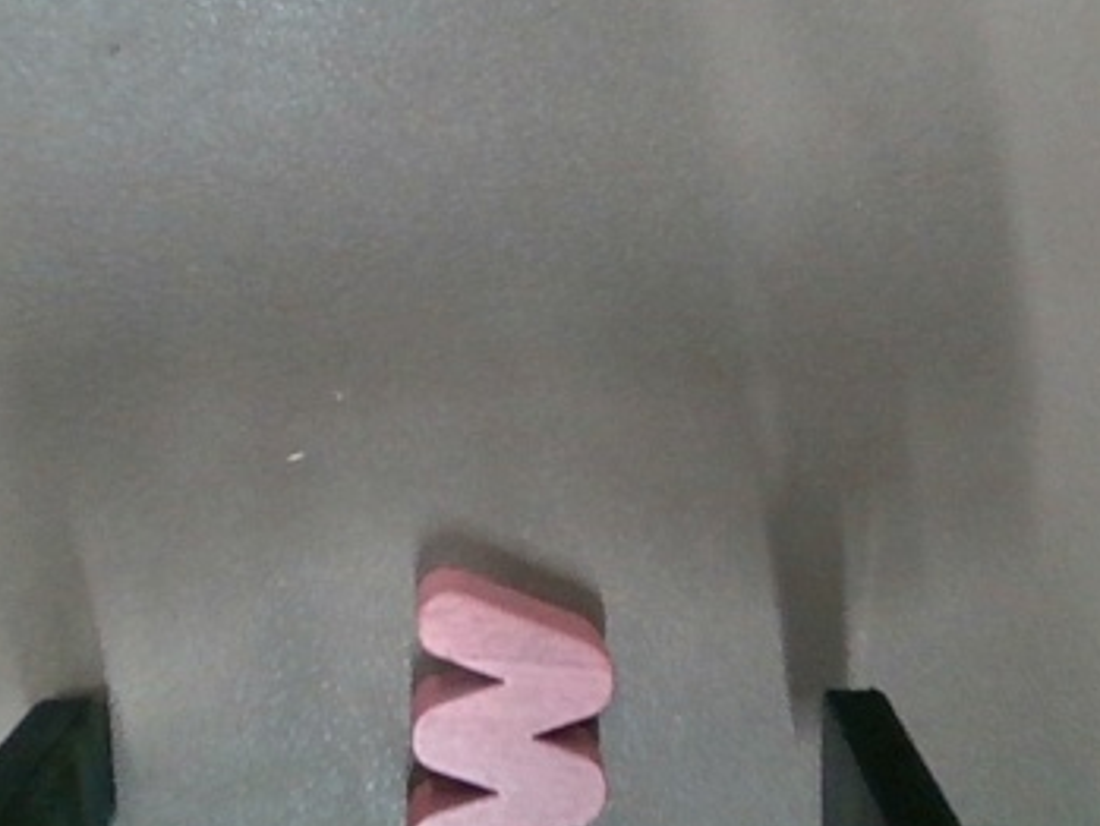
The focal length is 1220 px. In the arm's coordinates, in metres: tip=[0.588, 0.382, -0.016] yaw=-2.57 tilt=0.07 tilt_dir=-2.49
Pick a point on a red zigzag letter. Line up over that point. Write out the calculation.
Red zigzag letter: pixel (512, 723)
Spot straight below the gripper: (465, 711)
Error right in the image ≈ 0.006 m
Error up in the image ≈ 0.007 m
Image right, in the arm's axes = (cos(yaw), sin(yaw)) = (cos(-2.57), sin(-2.57)) = (-0.841, -0.541)
Image up, in the arm's axes = (-sin(yaw), cos(yaw)) = (0.541, -0.841)
Move = error right × image right + error up × image up = 0.006 × (-0.841, -0.541) + 0.007 × (0.541, -0.841) = (-0.001, -0.009) m
Target = tip + move = (0.588, 0.382) + (-0.001, -0.009) = (0.587, 0.373) m
Distance to move = √((-0.001)² + (-0.009)²) = 0.009 m
Lined up before the move (within 0.02 m)? 0.009 < 0.02, so yes
